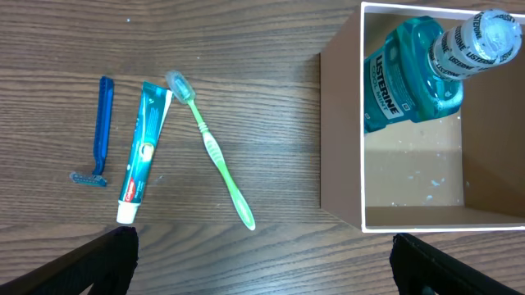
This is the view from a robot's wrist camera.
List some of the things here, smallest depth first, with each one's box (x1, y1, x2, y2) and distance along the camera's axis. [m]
teal mouthwash bottle: [363, 10, 522, 133], 0.188 m
green toothbrush: [166, 70, 255, 230], 0.272 m
blue razor: [70, 76, 114, 187], 0.274 m
toothpaste tube: [116, 82, 172, 224], 0.275 m
brown box: [321, 2, 525, 233], 0.322 m

